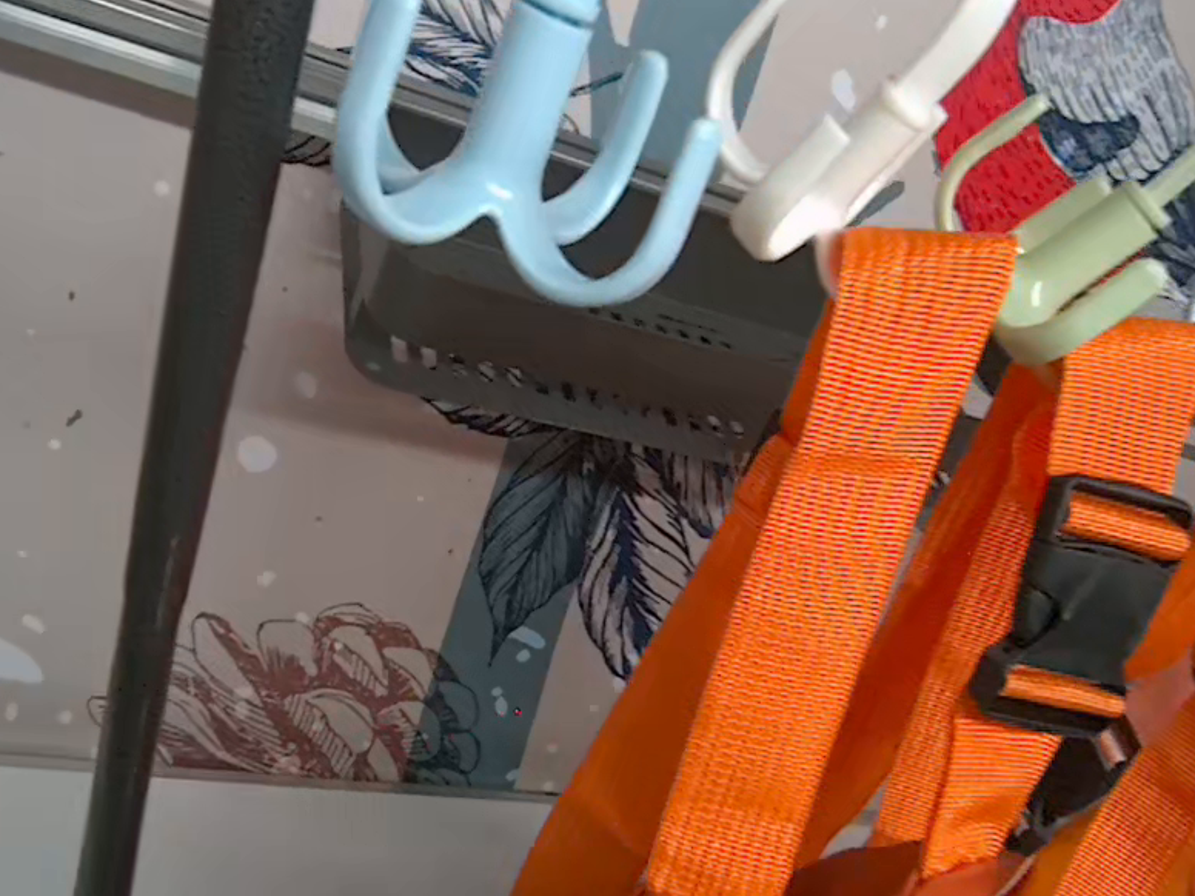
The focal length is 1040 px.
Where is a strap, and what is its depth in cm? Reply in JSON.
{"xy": [920, 300], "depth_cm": 23.5}
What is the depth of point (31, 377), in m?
0.565
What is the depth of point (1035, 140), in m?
0.663
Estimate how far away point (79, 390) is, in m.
0.575
